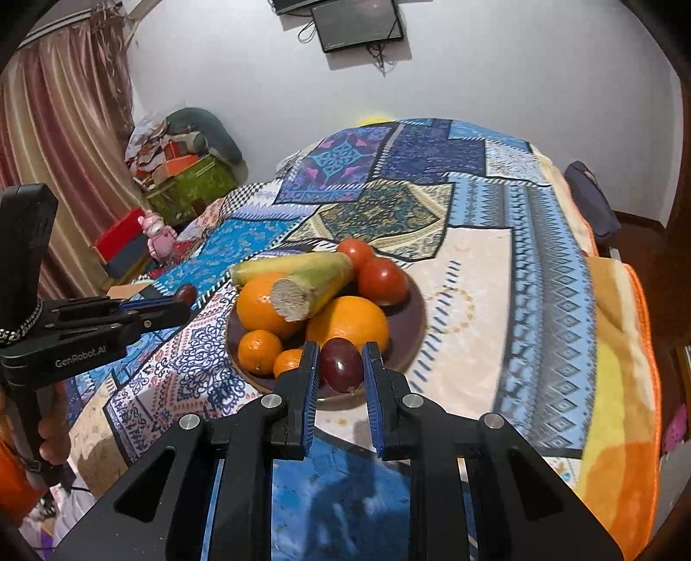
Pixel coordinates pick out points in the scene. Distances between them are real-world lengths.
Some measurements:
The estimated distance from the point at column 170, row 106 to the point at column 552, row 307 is 2192 millimeters.
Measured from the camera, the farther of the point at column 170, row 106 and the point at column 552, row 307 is the point at column 170, row 106.
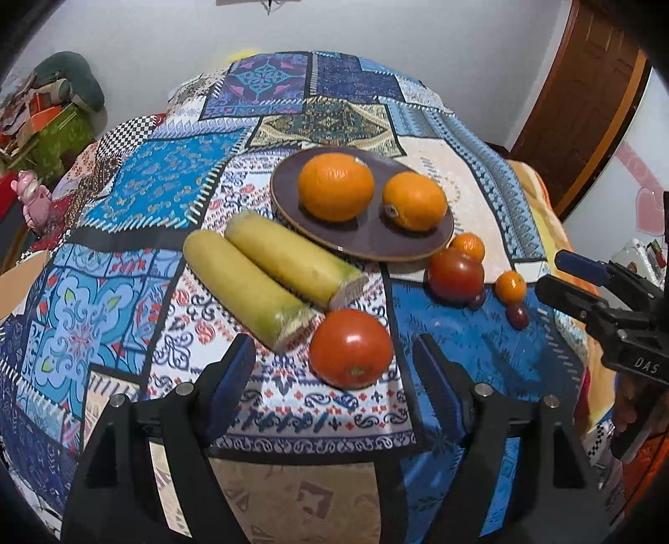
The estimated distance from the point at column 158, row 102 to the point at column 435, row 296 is 1580 millimeters.
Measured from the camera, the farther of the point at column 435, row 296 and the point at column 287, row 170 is the point at column 287, row 170.
